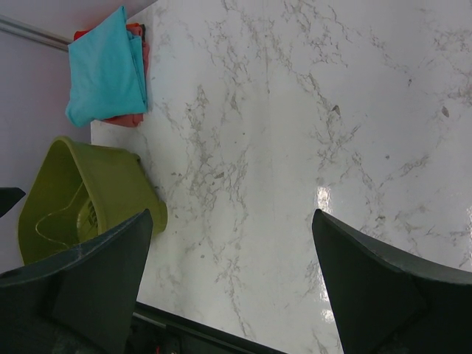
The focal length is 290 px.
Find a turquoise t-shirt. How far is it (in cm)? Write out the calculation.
Pixel: (106, 66)
Edges: (102, 22), (107, 119)
Size in pixels = sqrt((107 - 102)^2 + (119 - 22)^2) = 97 px
Real size ≈ 23.1 cm
Depth = focal length * real size / size in pixels = 290 * 23.1 / 97 = 69.1 cm
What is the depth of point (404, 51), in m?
0.364
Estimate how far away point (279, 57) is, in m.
0.468
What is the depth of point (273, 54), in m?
0.475
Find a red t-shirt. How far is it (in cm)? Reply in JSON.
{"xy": [124, 119], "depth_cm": 67.4}
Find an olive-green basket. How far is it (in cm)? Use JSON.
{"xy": [74, 199], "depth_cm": 77.7}
